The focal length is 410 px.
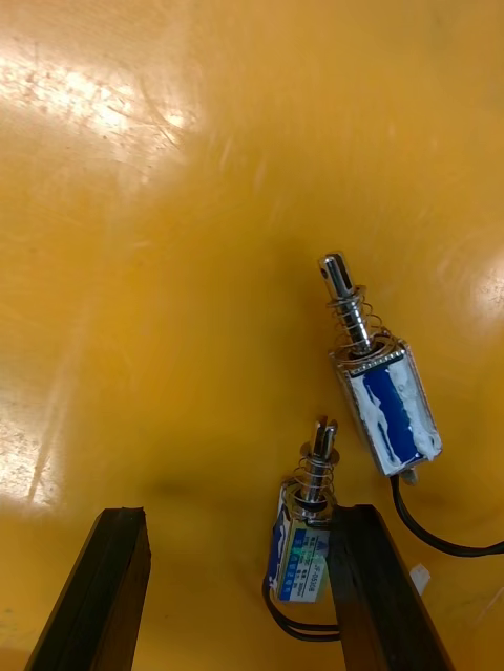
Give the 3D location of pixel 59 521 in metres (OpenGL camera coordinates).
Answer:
(-0.051, -0.055, -0.114)

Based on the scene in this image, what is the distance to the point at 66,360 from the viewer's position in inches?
3.91

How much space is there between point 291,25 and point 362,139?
27 millimetres

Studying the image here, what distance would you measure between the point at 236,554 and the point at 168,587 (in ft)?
0.079

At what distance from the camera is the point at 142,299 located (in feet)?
0.314

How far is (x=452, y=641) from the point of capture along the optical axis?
14.1cm

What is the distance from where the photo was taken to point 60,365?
0.100 meters

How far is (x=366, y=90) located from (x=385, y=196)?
0.022 meters

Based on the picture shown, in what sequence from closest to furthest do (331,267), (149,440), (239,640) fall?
(331,267)
(149,440)
(239,640)

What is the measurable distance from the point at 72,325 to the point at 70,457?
0.122 ft

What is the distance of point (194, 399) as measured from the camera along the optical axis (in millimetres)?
105

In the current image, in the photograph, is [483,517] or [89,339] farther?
[483,517]

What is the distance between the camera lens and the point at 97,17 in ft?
0.257

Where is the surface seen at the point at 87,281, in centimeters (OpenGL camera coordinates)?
(-3.5, 1.0, -9.4)

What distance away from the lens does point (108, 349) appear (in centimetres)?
9.9

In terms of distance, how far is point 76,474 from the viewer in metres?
0.110

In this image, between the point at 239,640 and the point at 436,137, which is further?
the point at 239,640

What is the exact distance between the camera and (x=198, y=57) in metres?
0.081

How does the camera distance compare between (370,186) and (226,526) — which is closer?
(370,186)

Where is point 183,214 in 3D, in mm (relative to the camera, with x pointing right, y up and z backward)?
(-13, 24, -91)

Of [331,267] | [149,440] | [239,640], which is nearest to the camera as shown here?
[331,267]

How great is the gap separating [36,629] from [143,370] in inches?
3.74

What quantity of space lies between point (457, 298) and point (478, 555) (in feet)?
0.246
